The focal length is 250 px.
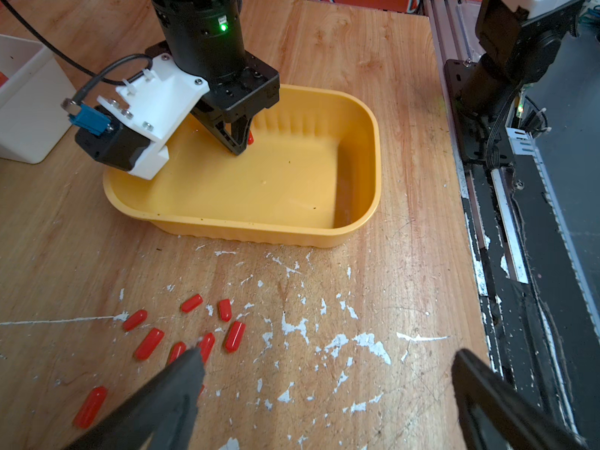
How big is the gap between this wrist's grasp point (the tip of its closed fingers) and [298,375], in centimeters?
15.1

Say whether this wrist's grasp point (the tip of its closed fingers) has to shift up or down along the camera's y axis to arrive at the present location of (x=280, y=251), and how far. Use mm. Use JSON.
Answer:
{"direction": "up", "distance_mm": 22}

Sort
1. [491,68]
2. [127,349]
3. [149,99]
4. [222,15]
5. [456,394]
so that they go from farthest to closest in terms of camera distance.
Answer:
[491,68]
[127,349]
[149,99]
[222,15]
[456,394]

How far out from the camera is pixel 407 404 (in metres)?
0.215

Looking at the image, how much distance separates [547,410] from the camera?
209mm

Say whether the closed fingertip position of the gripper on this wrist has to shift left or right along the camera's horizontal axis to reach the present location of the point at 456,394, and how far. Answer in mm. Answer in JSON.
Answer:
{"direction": "right", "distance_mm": 48}

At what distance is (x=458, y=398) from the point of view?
87 mm

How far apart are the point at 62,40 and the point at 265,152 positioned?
1.208 ft

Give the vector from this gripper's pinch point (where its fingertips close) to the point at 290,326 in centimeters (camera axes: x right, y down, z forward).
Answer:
(-1.7, 4.1, 14.6)

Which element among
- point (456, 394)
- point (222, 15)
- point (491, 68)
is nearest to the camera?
point (456, 394)

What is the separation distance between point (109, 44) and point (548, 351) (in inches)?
26.51

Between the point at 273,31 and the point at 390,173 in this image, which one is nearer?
the point at 390,173

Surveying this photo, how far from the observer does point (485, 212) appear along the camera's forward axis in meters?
0.290

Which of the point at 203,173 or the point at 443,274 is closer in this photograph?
the point at 443,274

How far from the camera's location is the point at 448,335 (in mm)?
235

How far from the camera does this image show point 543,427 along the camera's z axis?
0.056 m

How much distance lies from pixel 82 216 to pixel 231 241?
0.159 meters

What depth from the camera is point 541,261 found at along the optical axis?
261 mm

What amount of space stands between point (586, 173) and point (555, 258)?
0.152 meters

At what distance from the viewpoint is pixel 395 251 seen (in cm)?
27.0

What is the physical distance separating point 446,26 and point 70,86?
602mm

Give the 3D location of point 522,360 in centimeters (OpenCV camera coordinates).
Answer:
(21.5, 12.2, 22.7)

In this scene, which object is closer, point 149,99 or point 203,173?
point 149,99

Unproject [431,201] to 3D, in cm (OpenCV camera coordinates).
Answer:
(16.2, -2.7, 29.4)

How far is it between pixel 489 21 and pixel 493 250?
248mm

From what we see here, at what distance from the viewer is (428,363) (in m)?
0.226

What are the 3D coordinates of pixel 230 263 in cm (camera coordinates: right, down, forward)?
(-6.9, 3.6, 26.7)
